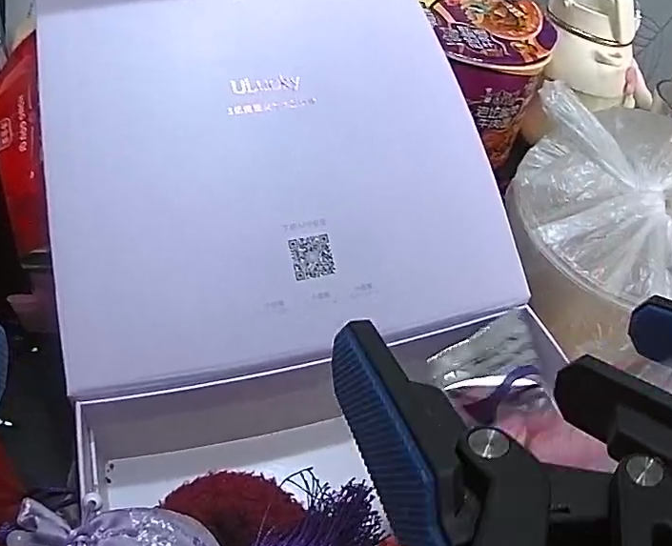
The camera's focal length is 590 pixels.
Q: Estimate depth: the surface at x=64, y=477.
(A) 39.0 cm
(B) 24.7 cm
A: B
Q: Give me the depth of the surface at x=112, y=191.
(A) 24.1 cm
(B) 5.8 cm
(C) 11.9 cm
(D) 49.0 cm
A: A
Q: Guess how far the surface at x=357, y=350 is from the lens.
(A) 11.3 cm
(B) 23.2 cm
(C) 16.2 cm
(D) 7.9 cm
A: A
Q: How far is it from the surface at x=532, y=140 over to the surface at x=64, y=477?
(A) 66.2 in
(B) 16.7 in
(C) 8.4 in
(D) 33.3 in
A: B
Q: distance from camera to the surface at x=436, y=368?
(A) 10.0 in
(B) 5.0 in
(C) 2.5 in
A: A
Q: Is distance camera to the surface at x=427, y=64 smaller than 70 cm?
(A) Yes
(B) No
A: A
